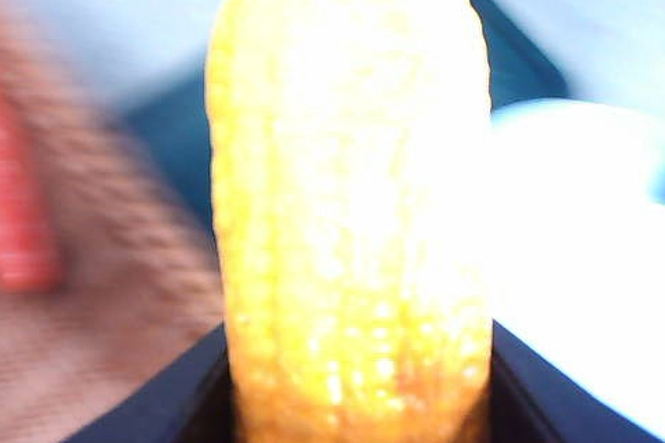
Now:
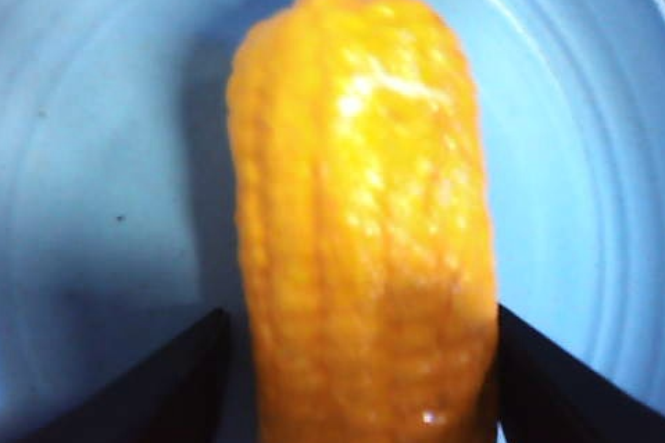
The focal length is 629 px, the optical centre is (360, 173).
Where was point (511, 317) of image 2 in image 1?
on the gripper
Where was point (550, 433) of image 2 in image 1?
on the gripper
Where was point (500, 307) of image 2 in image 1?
on the gripper
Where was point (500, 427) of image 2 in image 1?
on the gripper
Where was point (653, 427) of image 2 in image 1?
on the gripper
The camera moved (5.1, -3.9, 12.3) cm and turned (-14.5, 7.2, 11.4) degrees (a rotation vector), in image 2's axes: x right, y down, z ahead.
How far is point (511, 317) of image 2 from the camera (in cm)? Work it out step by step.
In image 1: it moves with the camera, so can't triangulate
Depth: about 11.3 cm
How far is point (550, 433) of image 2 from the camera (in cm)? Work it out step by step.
In image 1: it moves with the camera, so can't triangulate
Depth: about 9.1 cm
